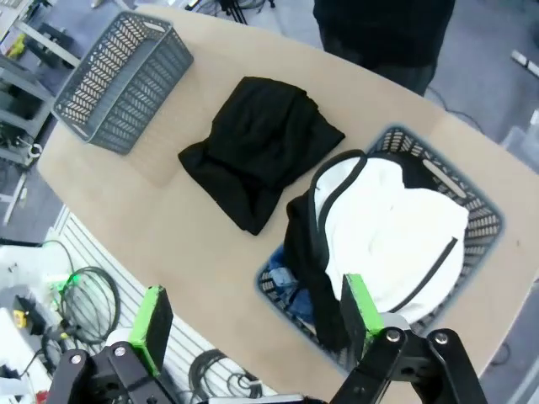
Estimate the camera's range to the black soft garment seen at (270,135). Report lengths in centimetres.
50.3 centimetres
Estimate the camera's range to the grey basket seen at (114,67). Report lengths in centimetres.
66.2 centimetres
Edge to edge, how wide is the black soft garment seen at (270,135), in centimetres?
24.9 centimetres
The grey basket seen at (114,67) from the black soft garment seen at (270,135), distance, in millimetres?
493 millimetres
